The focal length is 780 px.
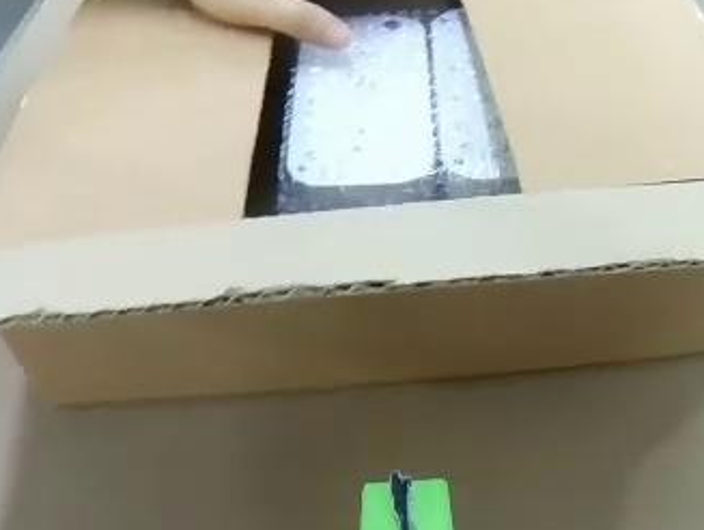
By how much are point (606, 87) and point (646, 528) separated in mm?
186

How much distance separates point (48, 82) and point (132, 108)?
6.9 centimetres

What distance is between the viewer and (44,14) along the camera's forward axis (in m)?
0.693

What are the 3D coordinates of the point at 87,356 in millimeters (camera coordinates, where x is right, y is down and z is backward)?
(-118, 40, -332)

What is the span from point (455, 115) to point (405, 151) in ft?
0.117

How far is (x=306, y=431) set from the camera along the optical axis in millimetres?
340

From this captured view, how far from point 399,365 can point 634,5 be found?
0.221m

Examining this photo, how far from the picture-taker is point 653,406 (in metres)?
0.328

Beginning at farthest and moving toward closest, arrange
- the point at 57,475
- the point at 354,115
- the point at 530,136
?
1. the point at 354,115
2. the point at 57,475
3. the point at 530,136

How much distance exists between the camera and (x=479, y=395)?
34.3 cm

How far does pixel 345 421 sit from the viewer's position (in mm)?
342

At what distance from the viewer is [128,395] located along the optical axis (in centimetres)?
35.4

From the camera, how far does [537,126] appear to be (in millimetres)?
306

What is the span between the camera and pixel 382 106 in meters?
0.382

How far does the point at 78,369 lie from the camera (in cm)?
33.9

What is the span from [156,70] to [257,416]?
17.7 centimetres

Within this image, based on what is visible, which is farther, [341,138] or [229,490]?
[341,138]

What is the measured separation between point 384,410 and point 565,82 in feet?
0.543

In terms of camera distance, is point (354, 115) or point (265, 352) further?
point (354, 115)

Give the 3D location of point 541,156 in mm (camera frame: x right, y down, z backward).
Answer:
(73, -42, -293)

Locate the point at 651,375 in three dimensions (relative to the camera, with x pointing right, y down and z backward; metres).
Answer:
(0.138, 0.050, -0.339)

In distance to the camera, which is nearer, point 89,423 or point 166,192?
point 166,192

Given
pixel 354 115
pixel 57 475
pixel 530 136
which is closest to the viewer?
pixel 530 136
